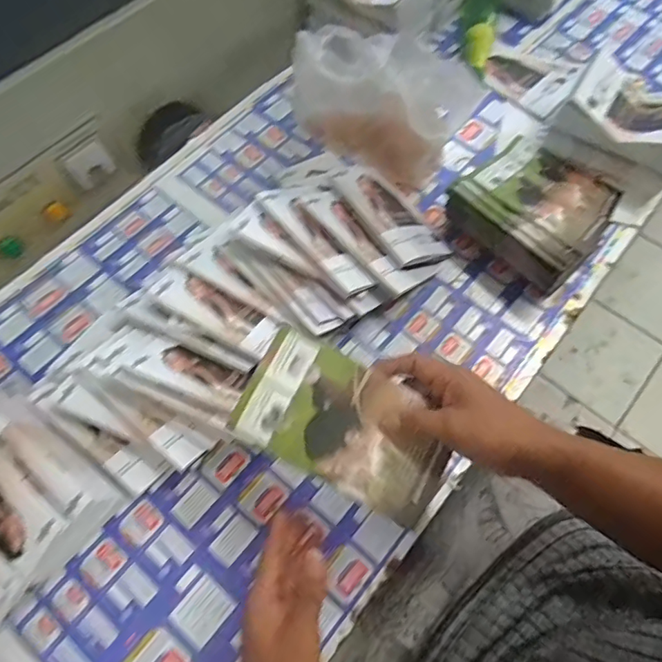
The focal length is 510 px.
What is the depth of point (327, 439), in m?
0.419
